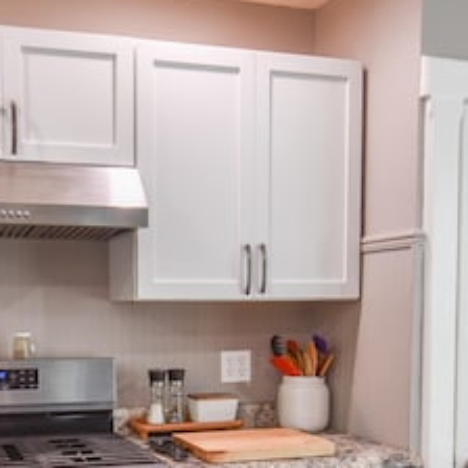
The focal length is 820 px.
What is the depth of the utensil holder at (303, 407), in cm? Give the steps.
Edge pixels: (303, 376), (303, 431)
Real span ≈ 19.4 cm
Apparent span = 431 − 376 = 55 px
Depth = focal length × real span ÷ apparent span = 820 × 19.4 ÷ 55 = 289.2 cm
